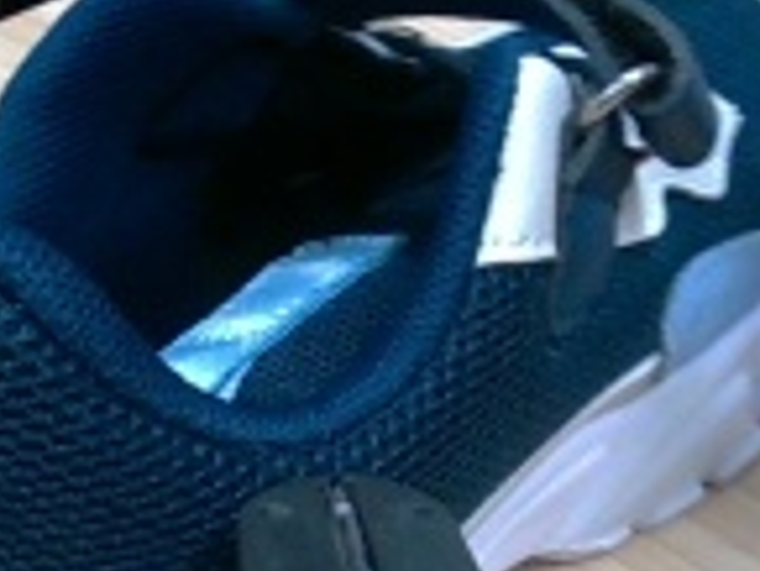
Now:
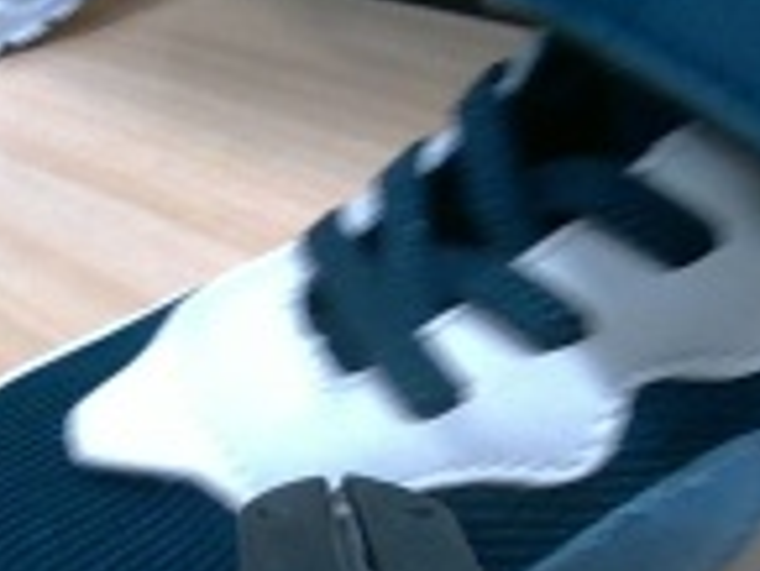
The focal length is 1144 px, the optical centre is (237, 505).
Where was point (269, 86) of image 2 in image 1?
out of view
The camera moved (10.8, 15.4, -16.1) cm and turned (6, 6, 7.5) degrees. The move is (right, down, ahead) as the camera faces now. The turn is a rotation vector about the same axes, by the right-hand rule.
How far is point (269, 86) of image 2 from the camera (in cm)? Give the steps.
Same point in image 1: out of view, so can't triangulate
Depth: about 31.7 cm
